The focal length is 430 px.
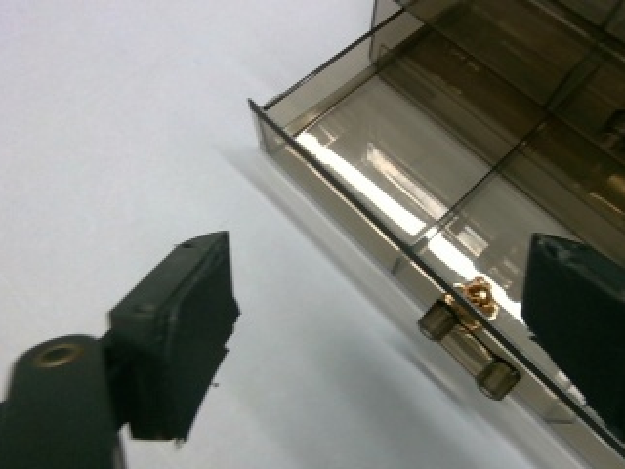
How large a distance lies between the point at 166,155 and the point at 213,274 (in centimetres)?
11.8

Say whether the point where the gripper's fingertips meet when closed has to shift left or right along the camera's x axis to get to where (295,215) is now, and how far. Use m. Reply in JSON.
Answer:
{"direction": "left", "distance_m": 0.023}

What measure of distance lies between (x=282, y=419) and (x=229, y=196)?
0.087 m

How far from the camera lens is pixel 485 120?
0.189 meters

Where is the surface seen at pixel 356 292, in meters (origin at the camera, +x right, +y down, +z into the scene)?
(0.017, 0.022, 0.159)

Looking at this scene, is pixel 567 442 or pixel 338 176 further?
pixel 338 176

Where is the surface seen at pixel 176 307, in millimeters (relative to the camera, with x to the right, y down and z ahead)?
(-21, 11, 66)

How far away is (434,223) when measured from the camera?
6.68 inches

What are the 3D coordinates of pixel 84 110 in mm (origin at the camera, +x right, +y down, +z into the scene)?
(-100, -55, 193)

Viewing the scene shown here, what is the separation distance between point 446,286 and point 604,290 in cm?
6.4

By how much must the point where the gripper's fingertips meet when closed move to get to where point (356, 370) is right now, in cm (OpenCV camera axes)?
(-0.1, 4.1, 3.6)

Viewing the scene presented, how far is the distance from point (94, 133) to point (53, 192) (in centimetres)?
3.1

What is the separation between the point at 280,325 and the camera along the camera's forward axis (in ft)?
0.507

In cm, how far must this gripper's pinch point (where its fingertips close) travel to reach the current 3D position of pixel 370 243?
5.0

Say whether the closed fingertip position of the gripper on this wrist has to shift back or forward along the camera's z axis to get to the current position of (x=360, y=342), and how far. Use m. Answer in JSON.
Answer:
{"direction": "forward", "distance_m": 0.040}

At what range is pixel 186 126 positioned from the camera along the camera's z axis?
0.623 feet

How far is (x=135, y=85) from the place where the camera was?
19.9 centimetres

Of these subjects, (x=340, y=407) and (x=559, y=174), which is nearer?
(x=340, y=407)

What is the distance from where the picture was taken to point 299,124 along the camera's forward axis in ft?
0.620

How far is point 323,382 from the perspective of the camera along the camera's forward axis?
5.77 inches

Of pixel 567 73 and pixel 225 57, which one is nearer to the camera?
pixel 567 73

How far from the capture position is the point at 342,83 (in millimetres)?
197

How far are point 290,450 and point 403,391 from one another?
0.139 feet

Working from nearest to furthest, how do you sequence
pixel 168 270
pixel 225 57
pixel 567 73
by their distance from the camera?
1. pixel 168 270
2. pixel 567 73
3. pixel 225 57

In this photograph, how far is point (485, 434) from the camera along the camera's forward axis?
0.456 feet

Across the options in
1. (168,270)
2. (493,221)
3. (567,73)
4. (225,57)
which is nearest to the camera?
(168,270)

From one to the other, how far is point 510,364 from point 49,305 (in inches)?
6.28
